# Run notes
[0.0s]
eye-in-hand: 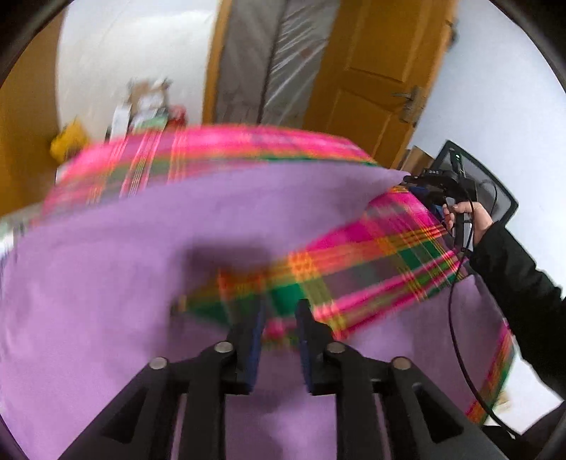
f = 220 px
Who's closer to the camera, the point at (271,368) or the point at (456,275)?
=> the point at (271,368)
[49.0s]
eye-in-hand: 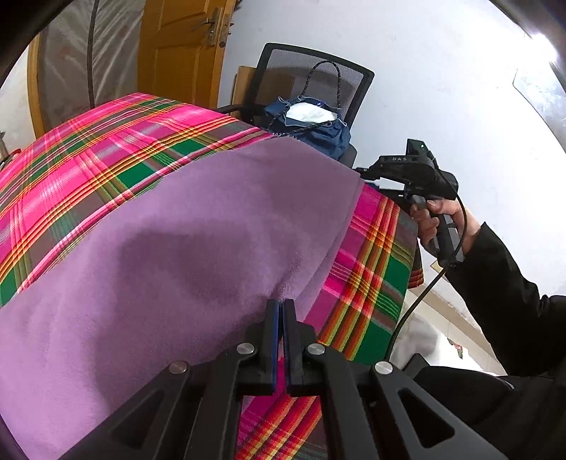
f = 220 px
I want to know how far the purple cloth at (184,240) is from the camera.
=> ~139 millimeters
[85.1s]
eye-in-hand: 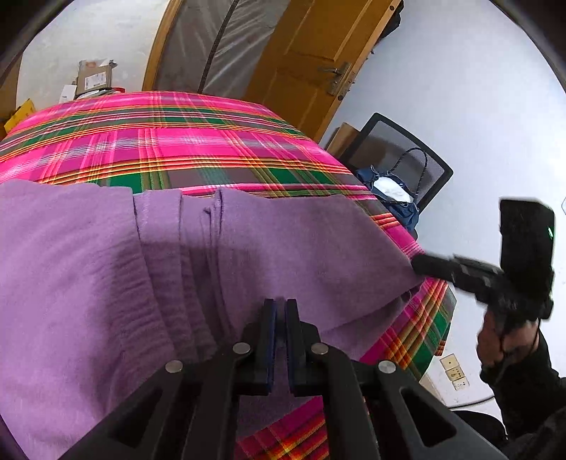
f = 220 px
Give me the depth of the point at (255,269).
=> ~141 millimeters
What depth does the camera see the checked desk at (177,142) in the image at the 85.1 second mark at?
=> ~247 millimeters
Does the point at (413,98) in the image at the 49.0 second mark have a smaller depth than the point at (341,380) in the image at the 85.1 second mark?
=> no
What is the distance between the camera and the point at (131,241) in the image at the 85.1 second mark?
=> ~102 millimeters
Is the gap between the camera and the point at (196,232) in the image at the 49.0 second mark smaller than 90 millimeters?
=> no
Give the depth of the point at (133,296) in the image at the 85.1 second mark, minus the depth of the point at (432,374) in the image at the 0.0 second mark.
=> -67 millimeters
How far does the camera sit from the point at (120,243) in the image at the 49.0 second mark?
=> ~124 millimeters
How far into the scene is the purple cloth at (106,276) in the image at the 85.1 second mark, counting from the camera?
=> ~84 millimeters
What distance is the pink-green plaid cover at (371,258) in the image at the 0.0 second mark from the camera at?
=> ~259 millimeters
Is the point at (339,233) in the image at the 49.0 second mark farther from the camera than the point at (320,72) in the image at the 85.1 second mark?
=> no
